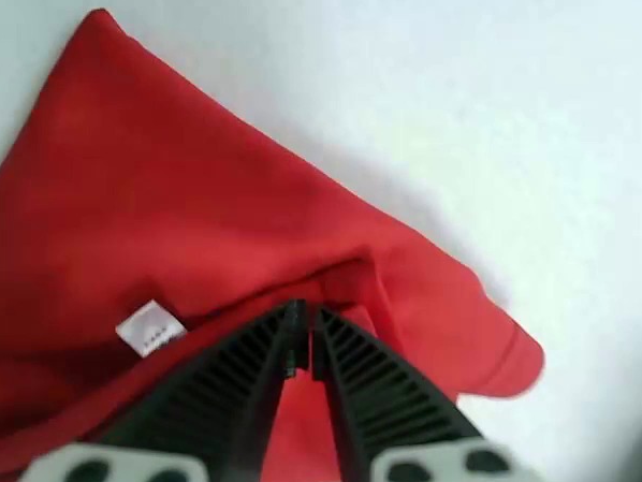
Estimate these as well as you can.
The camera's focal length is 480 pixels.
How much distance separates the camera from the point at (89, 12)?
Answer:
6.1 in from the camera.
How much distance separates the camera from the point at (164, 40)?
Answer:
6.2 in from the camera.
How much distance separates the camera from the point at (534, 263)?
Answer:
6.9 in from the camera.
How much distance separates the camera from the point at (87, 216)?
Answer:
6.3 in from the camera.
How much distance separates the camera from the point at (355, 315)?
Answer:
5.9 in from the camera.
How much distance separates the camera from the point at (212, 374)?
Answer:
4.0 in from the camera.
